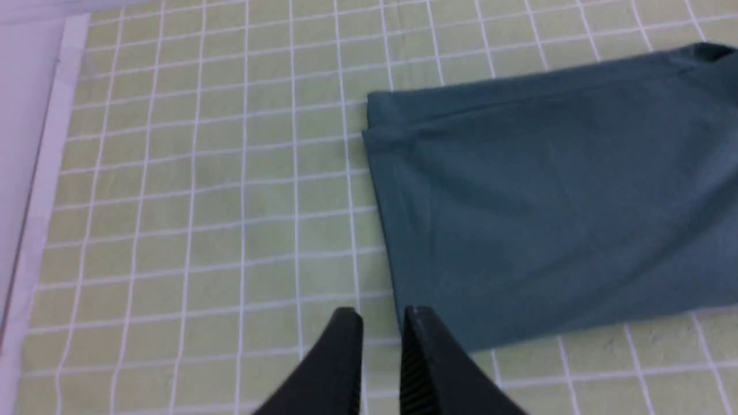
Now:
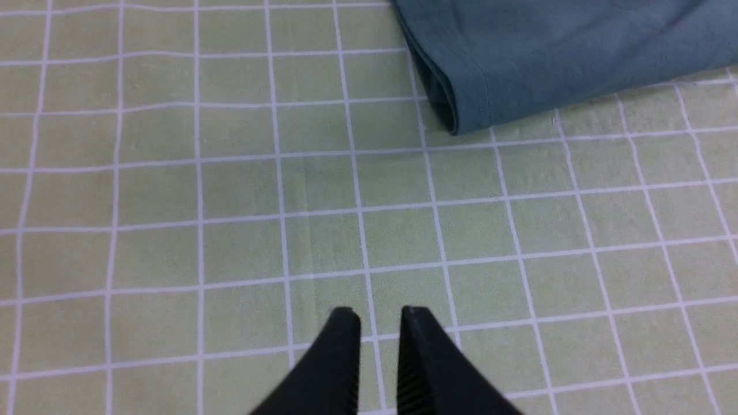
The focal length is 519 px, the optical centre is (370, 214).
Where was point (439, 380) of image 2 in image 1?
on the gripper
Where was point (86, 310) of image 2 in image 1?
out of view
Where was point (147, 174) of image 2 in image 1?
hidden
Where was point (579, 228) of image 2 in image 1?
out of view
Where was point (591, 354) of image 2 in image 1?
out of view
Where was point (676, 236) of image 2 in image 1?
out of view
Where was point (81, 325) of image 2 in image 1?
out of view
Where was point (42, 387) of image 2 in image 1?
out of view
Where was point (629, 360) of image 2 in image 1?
out of view
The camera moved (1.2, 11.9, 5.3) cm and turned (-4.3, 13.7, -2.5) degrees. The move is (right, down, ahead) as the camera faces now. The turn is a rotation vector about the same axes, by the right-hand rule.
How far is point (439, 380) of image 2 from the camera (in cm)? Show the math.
Same point in image 1: it moves with the camera, so can't triangulate
Depth ~ 8.4 cm
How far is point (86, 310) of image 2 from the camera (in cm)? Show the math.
Same point in image 1: out of view, so can't triangulate
Depth ~ 28.3 cm
